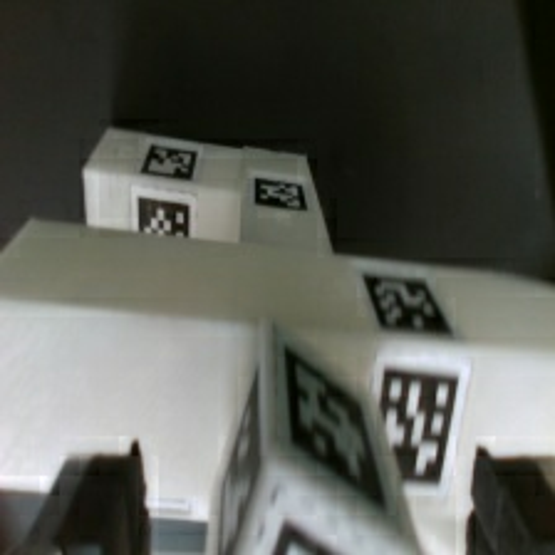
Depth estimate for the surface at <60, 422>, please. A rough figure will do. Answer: 4 inches.
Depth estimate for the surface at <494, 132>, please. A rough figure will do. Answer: 7 inches.
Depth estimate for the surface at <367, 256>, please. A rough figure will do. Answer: 8 inches.
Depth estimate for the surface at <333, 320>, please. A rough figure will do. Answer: 4 inches.
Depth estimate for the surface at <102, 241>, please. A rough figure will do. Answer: 4 inches.
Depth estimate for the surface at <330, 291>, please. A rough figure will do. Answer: 4 inches.
